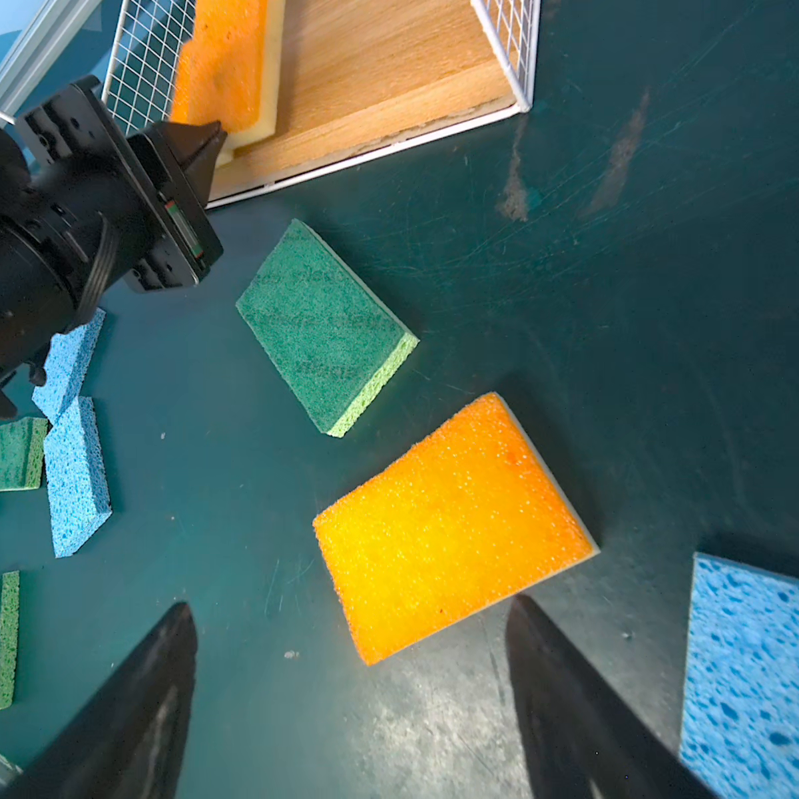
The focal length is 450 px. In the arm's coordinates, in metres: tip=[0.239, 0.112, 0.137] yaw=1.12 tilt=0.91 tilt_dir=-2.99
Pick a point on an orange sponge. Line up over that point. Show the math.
Orange sponge: at (464, 525)
Where the gripper would land: (501, 570)
Offset right in the image: about -0.014 m
Offset up in the image: about 0.015 m
Image right, in the arm's axes = (cos(yaw), sin(yaw)) = (cos(1.12), sin(1.12)) = (0.436, 0.900)
Image up, in the arm's axes = (-sin(yaw), cos(yaw)) = (-0.900, 0.436)
Move = offset right * image right + offset up * image up = -0.014 * (0.436, 0.900) + 0.015 * (-0.900, 0.436) = (-0.020, -0.006) m
New position = tip + move = (0.239, 0.112) + (-0.020, -0.006) = (0.219, 0.106) m
Distance to move = sqrt((-0.020)^2 + (-0.006)^2) = 0.021 m
Lined up before moving (within 0.02 m)? 0.021 >= 0.02, so no
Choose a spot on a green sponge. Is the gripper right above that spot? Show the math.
Green sponge: at (335, 342)
Where the gripper would land: (501, 570)
Offset right in the image: about -0.083 m
Offset up in the image: about 0.105 m
Image right, in the arm's axes = (cos(yaw), sin(yaw)) = (cos(1.12), sin(1.12)) = (0.436, 0.900)
Image up, in the arm's axes = (-sin(yaw), cos(yaw)) = (-0.900, 0.436)
Move = offset right * image right + offset up * image up = -0.083 * (0.436, 0.900) + 0.105 * (-0.900, 0.436) = (-0.131, -0.029) m
New position = tip + move = (0.239, 0.112) + (-0.131, -0.029) = (0.108, 0.083) m
Distance to move = sqrt((-0.131)^2 + (-0.029)^2) = 0.134 m
Lined up (within 0.02 m)? 0.134 >= 0.02, so no
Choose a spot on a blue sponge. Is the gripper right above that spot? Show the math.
Blue sponge: at (73, 451)
Where the gripper would land: (501, 570)
Offset right in the image: about -0.395 m
Offset up in the image: about 0.063 m
Image right, in the arm's axes = (cos(yaw), sin(yaw)) = (cos(1.12), sin(1.12)) = (0.436, 0.900)
Image up, in the arm's axes = (-sin(yaw), cos(yaw)) = (-0.900, 0.436)
Move = offset right * image right + offset up * image up = -0.395 * (0.436, 0.900) + 0.063 * (-0.900, 0.436) = (-0.229, -0.328) m
New position = tip + move = (0.239, 0.112) + (-0.229, -0.328) = (0.010, -0.216) m
Distance to move = sqrt((-0.229)^2 + (-0.328)^2) = 0.400 m
Lined up (within 0.02 m)? 0.400 >= 0.02, so no
